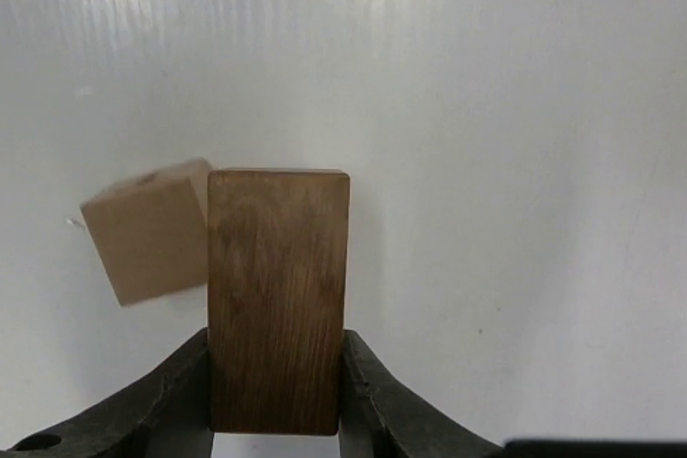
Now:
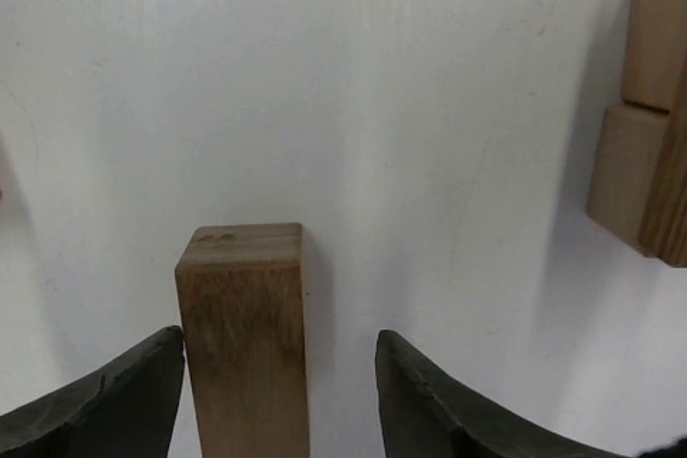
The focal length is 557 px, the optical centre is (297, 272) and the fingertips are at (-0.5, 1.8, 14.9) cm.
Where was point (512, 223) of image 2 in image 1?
[677, 230]
